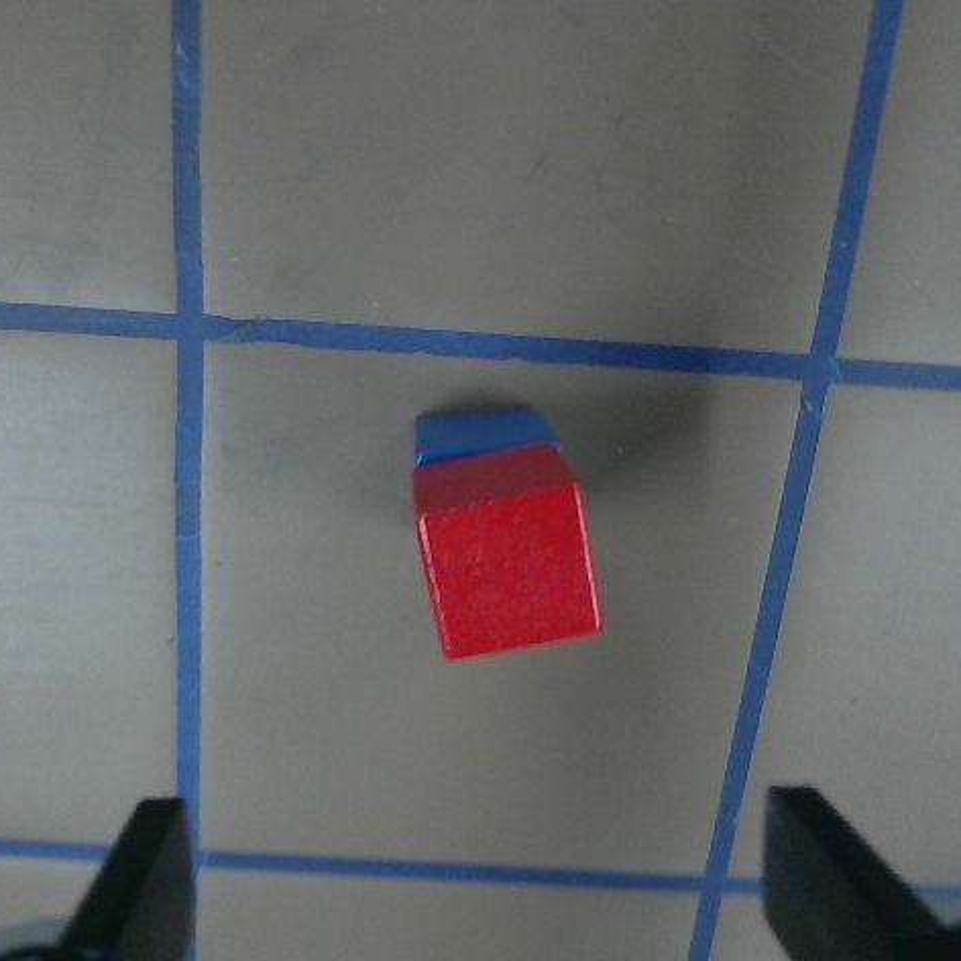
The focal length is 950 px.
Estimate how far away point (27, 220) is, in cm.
34.2
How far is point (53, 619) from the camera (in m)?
0.389
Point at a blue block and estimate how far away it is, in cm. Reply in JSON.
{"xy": [463, 432], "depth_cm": 33.7}
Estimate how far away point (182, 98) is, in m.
0.330
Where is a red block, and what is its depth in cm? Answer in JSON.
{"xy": [499, 514], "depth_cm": 27.6}
